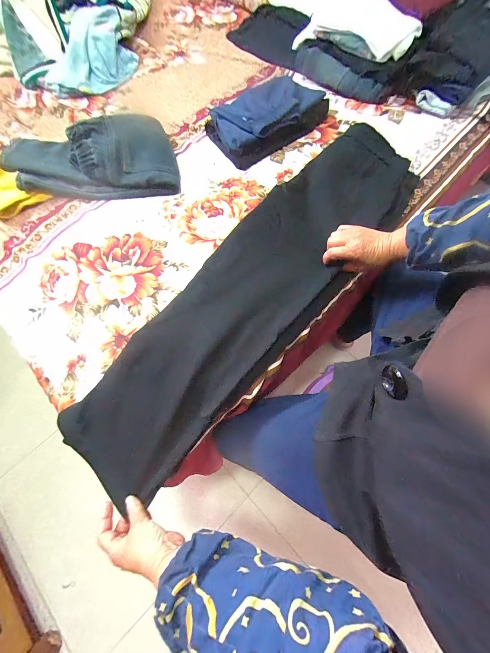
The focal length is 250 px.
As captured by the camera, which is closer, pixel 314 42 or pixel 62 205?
pixel 62 205

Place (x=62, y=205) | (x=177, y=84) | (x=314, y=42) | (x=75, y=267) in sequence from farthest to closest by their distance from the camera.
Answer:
(x=177, y=84), (x=314, y=42), (x=62, y=205), (x=75, y=267)

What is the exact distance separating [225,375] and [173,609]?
27.5 centimetres

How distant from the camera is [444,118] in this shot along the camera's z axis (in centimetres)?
62.6

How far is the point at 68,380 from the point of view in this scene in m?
0.449

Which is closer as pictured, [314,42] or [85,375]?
[85,375]

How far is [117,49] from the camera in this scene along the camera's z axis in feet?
2.326

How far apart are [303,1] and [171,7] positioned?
0.434 meters

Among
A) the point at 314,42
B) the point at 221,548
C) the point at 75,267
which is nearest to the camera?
the point at 221,548

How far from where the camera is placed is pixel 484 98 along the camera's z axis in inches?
24.90

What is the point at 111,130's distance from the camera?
1.811 feet

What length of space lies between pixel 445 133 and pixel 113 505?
1047 mm

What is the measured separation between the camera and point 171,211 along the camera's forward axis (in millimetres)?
560

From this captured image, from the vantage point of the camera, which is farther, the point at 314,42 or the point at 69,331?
the point at 314,42

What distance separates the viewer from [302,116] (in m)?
0.605

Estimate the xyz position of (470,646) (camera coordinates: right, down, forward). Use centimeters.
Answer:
(10.7, 15.1, 11.9)

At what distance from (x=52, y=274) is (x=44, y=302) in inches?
2.32

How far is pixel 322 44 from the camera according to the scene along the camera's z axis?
657 millimetres

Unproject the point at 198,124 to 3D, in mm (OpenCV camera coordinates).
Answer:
(-120, -522, 649)

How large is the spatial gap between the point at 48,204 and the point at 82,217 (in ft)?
0.297

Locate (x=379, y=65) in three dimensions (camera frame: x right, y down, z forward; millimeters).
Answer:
(332, -645, 621)

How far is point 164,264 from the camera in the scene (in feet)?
1.659

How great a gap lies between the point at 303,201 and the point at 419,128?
386 millimetres
